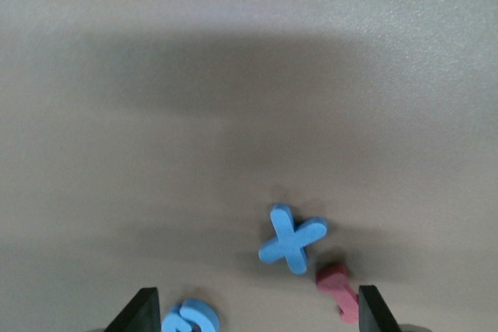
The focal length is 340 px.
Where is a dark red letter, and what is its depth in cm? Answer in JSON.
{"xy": [340, 289], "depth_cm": 17.4}
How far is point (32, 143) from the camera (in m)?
0.17
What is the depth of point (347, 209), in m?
0.17
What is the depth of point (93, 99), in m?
0.16
